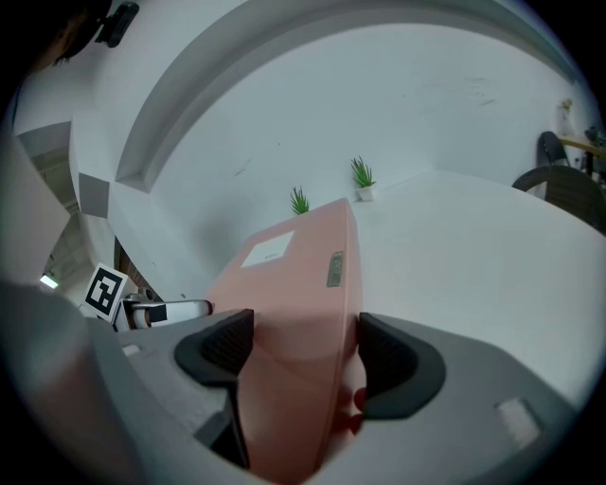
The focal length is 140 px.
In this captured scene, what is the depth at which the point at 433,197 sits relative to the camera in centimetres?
26.4

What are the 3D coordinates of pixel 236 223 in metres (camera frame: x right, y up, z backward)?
(-0.285, 0.077, -0.565)

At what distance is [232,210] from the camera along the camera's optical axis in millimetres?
542

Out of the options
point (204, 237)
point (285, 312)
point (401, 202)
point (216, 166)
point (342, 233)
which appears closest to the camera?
point (285, 312)

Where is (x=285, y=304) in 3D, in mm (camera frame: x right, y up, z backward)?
(-13, -44, -94)

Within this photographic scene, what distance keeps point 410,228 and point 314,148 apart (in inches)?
14.05

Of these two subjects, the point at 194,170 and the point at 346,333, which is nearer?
the point at 346,333

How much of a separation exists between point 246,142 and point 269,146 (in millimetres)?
87

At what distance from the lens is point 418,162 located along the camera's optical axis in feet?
1.18

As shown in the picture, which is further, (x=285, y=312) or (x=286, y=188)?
(x=286, y=188)

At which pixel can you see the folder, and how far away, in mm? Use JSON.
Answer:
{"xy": [293, 285], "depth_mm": 102}

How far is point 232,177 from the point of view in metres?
0.48

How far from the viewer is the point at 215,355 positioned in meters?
0.05

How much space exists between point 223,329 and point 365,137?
0.52 meters

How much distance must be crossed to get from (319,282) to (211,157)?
24.45 inches

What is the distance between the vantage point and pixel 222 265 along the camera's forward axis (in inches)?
27.53

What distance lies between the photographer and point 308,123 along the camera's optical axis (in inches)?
14.46

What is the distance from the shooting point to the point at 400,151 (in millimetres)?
359
